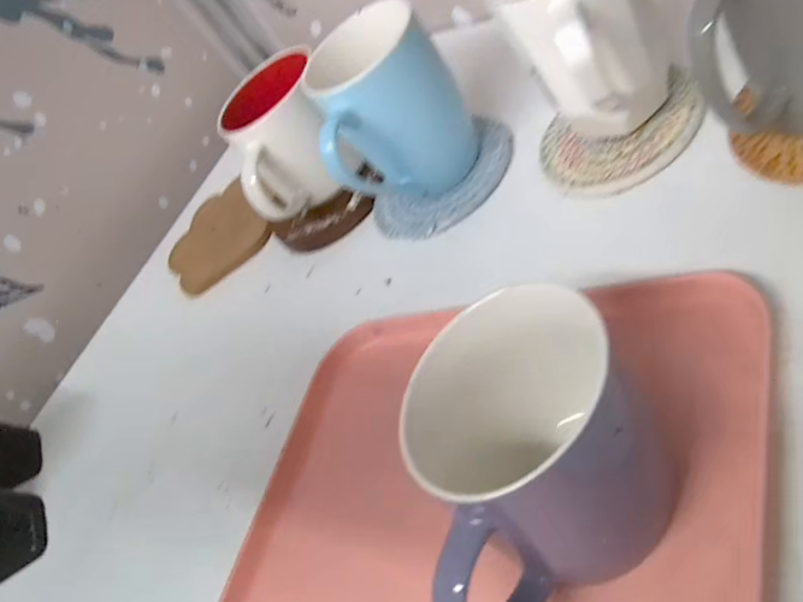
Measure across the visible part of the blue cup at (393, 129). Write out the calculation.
True span ≈ 11.9 cm
Edges: (340, 23), (426, 195)
Span in the image = √((426 - 340)² + (195 - 23)²) = 192 px
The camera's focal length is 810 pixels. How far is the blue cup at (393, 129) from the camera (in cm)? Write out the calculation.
Distance = focal length × true span / span in the image = 810 × 11.9 / 192 = 50.2 cm
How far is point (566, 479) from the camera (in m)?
0.271
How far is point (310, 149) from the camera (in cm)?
57.3
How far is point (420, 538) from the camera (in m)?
0.384
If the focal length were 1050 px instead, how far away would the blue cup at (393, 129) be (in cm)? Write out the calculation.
Distance = focal length × true span / span in the image = 1050 × 11.9 / 192 = 65.1 cm
